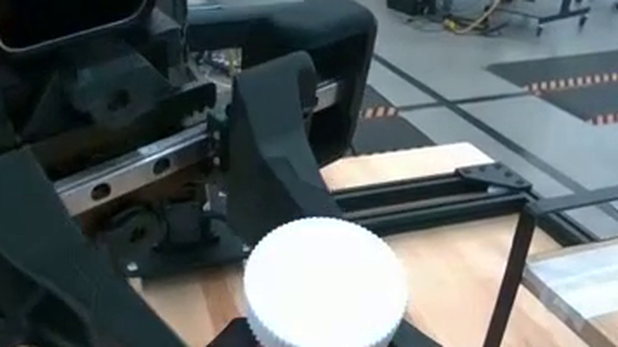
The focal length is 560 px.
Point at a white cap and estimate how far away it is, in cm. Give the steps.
Pixel: (322, 333)
Edges: (259, 244), (387, 343)
Apparent span = sqrt((387 - 259)^2 + (343 - 244)^2) = 162 px
Real span: about 2.6 cm
Depth = focal length * real span / apparent span = 560 * 2.6 / 162 = 9.0 cm
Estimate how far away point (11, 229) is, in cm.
12.4
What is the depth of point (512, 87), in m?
3.194
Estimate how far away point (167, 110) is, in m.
0.167
